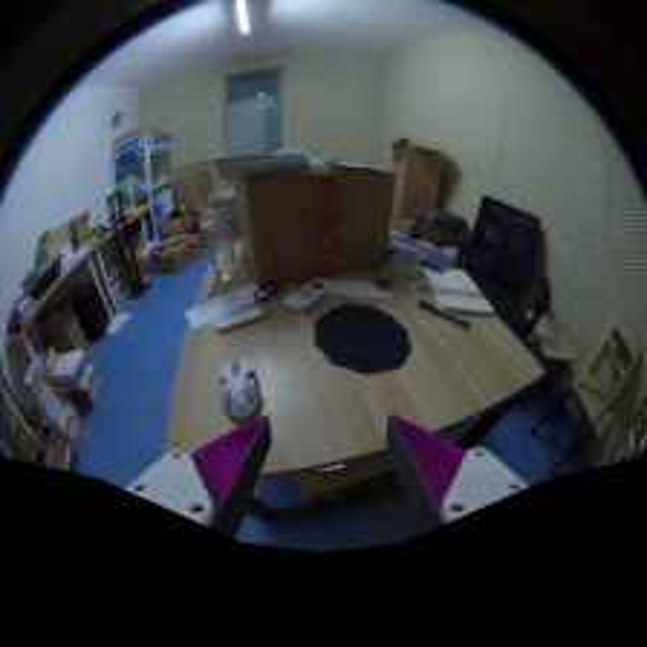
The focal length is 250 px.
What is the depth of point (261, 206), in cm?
54.7
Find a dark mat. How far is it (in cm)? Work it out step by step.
Position in the image: (365, 339)
Opposite edges: (316, 339), (408, 339)
Apparent size = 408 - 316 = 92 px
True size: about 19.7 cm
Distance = focal length * true size / apparent size = 250 * 19.7 / 92 = 53.5 cm
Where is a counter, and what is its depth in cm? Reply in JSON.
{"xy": [333, 391], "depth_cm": 41.8}
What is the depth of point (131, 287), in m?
2.046
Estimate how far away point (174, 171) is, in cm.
246.2
